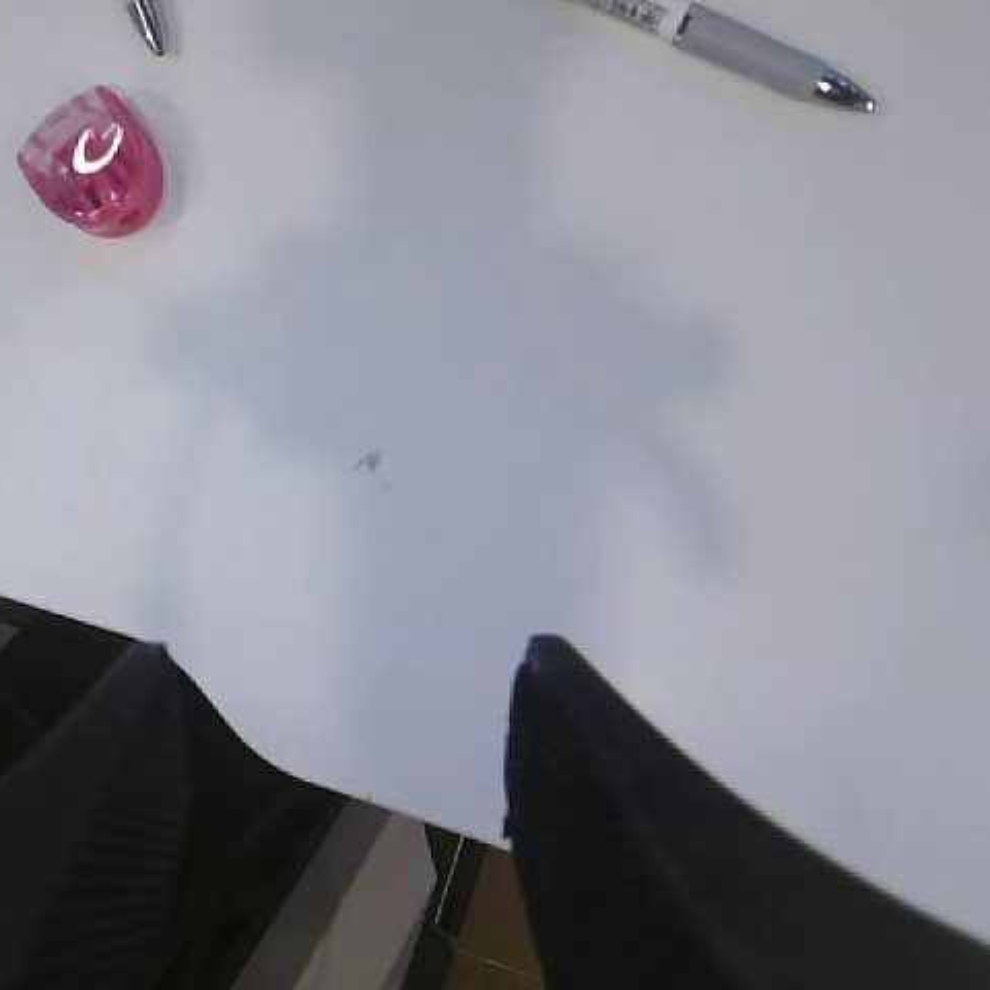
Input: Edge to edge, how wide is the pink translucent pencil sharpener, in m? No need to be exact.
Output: 0.04 m
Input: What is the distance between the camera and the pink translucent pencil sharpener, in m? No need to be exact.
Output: 0.30 m
